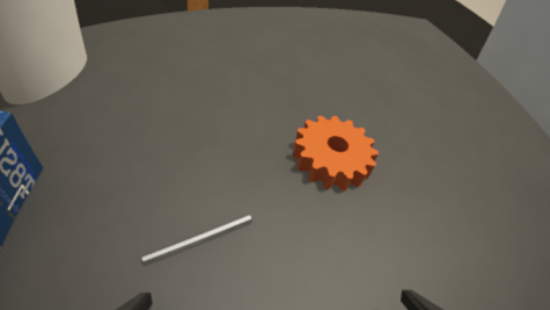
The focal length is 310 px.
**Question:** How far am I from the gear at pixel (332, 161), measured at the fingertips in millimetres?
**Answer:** 73 millimeters.

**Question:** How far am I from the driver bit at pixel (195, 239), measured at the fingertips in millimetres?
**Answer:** 42 millimeters.

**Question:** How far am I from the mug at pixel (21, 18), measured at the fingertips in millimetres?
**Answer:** 207 millimeters.

